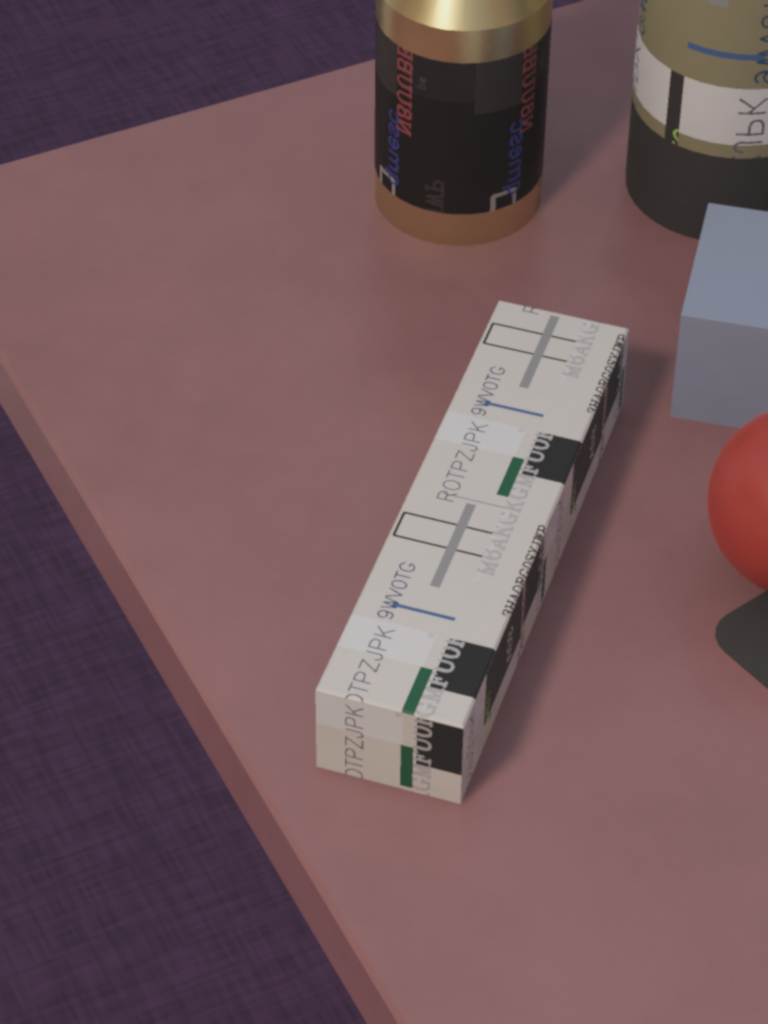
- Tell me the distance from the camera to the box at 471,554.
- 895 millimetres.
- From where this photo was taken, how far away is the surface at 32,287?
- 1044 millimetres.
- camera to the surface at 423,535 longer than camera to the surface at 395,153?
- No.
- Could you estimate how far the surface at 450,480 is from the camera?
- 919 millimetres.
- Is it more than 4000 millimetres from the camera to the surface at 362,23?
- No.
